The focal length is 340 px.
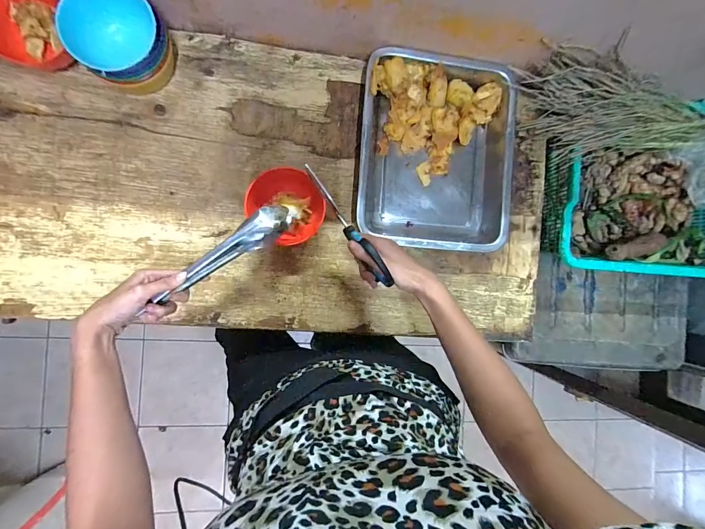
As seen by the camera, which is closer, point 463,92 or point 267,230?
point 267,230

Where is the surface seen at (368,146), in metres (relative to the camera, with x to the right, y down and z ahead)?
(0.024, -0.180, 0.524)

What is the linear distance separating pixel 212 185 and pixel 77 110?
21.4 cm

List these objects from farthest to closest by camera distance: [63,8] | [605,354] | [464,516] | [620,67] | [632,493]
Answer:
[632,493] > [605,354] > [620,67] > [63,8] > [464,516]

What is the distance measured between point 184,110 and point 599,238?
0.76 metres

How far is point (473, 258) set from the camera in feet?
1.94

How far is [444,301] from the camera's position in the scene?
42.0 cm

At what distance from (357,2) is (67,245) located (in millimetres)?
525

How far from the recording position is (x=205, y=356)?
3.668ft

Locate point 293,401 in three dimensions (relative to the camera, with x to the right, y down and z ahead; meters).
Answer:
(-0.064, 0.150, 0.377)

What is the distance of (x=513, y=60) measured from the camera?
53.0 cm

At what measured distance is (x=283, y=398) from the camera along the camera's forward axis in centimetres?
38.4

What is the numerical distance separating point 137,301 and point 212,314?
0.456ft

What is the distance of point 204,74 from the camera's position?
1.737 feet

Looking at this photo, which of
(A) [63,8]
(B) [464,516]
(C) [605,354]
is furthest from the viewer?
(C) [605,354]

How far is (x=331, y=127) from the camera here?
55.6cm

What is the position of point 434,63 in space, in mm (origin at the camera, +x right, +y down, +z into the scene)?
(127, -310, 532)

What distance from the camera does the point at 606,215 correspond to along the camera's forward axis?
0.65 meters

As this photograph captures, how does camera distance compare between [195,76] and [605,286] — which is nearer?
[195,76]

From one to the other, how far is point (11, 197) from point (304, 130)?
0.43m

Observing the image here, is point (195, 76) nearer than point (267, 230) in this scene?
No

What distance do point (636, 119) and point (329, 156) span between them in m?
0.51

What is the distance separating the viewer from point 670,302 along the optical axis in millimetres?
717
